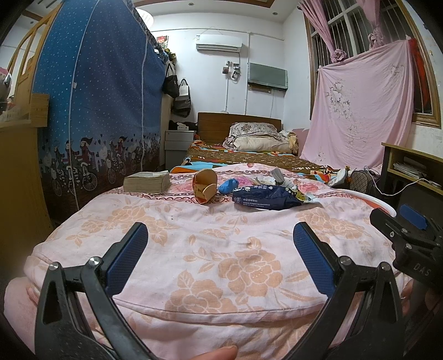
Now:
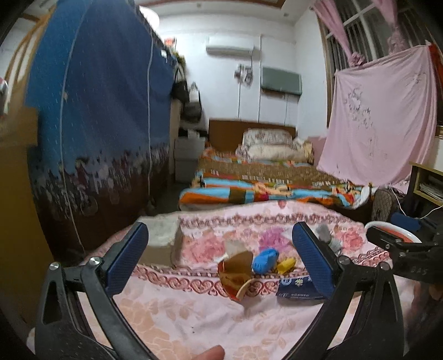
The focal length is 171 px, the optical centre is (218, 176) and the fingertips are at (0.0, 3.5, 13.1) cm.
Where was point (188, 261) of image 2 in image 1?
[174, 191]
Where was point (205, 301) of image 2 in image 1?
[183, 204]
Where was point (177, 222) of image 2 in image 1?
[167, 175]
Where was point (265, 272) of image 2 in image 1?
[227, 192]
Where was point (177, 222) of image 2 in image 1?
[166, 174]
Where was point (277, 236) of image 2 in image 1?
[242, 181]
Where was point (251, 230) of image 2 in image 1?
[222, 177]
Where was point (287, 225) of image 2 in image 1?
[251, 175]
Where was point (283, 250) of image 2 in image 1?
[244, 185]
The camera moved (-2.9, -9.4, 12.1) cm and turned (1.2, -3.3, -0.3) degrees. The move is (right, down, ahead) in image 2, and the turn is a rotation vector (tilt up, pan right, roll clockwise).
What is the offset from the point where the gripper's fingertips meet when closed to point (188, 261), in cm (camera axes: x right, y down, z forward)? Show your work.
In image 1: (174, 191)
Lens distortion: too large to triangulate
Depth by eye ≈ 24.2 cm
Right of the camera ≈ -4.7 cm
Down from the camera ≈ 13.3 cm
Offset = (right, down, depth) − fingertips = (-4.7, 13.3, 24.2) − (0.0, 3.5, 13.1) = (-4.7, 9.8, 11.1) cm
Would the fingertips close on that exact spot? no
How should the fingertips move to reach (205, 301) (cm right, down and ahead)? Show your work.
In image 1: (183, 204)
Lens distortion: too large to triangulate
Depth by eye ≈ 16.0 cm
Right of the camera ≈ -1.5 cm
Down from the camera ≈ 14.6 cm
Offset = (right, down, depth) − fingertips = (-1.5, 14.6, 16.0) − (0.0, 3.5, 13.1) = (-1.5, 11.1, 2.9) cm
Would the fingertips close on that exact spot? no
